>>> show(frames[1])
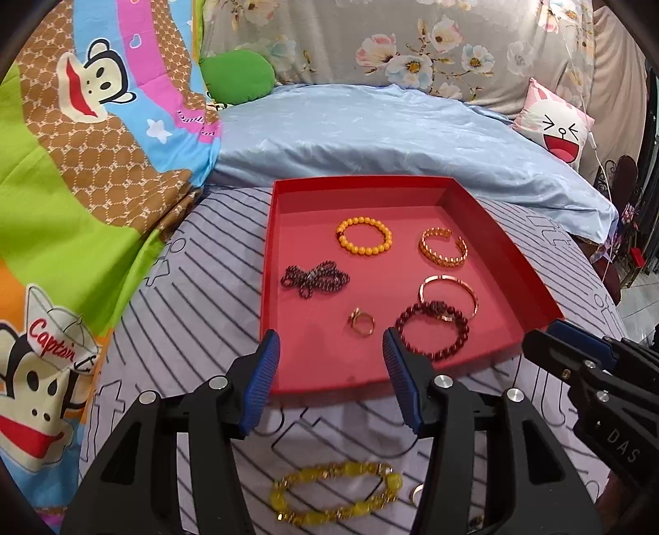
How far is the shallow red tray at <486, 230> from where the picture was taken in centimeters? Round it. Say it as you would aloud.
Twenty-five centimetres.
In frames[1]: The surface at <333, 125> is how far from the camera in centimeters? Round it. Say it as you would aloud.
Fifty centimetres.
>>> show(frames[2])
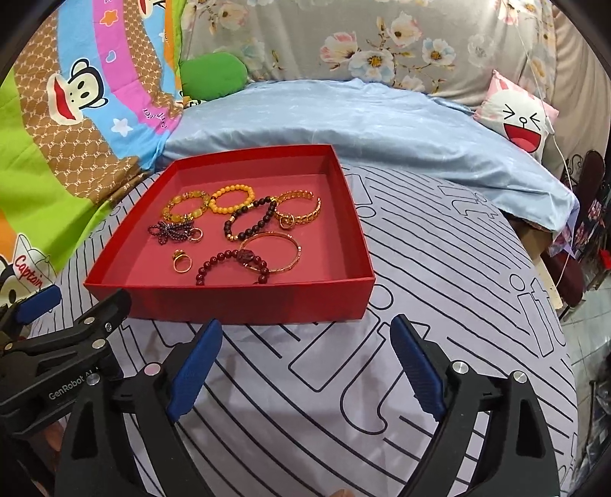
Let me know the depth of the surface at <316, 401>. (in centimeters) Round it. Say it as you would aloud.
Thirteen centimetres.
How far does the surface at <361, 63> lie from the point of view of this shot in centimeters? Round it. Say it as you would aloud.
Eighty-two centimetres.
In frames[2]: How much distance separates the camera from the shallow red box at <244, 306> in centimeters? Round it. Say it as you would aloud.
Fifteen centimetres.
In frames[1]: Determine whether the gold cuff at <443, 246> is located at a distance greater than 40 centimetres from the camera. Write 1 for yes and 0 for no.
0
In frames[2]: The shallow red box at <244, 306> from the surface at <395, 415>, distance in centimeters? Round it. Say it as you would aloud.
Thirteen centimetres.
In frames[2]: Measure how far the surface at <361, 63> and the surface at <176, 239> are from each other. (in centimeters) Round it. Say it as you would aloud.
One hundred fourteen centimetres.
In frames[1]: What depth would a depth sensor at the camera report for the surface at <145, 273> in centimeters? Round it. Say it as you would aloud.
Twenty-six centimetres.
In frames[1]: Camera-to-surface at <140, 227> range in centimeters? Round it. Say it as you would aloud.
Twenty-five centimetres.
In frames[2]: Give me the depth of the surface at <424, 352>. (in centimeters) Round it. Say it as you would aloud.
Eight centimetres.
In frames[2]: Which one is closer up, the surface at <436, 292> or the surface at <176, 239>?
The surface at <436, 292>.
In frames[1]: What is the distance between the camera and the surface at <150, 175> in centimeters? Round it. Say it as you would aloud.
Thirty-two centimetres.
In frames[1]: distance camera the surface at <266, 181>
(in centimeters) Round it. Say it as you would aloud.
Forty-four centimetres.
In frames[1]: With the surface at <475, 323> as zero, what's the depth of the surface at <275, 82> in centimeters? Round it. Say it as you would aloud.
Seventy-one centimetres.
